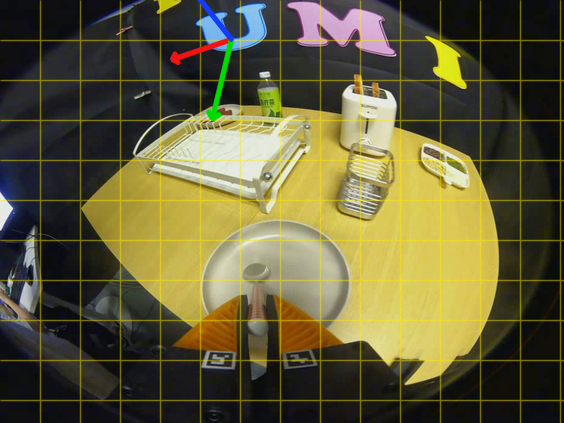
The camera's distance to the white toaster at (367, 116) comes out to 34 centimeters.
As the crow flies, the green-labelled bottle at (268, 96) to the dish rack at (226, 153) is 22 centimeters.
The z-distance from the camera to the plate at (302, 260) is 26 centimeters.
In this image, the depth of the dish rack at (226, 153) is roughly 46 centimeters.
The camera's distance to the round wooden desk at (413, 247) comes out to 27 centimeters.
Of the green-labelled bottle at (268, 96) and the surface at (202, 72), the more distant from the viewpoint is the surface at (202, 72).
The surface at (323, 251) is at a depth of 26 centimeters.
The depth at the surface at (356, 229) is 30 centimeters.
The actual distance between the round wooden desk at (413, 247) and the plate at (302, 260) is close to 18 centimeters.
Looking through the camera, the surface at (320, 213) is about 33 centimeters away.
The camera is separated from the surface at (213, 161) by 44 centimeters.
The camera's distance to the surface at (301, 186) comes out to 38 centimeters.
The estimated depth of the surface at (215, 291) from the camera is 23 centimeters.
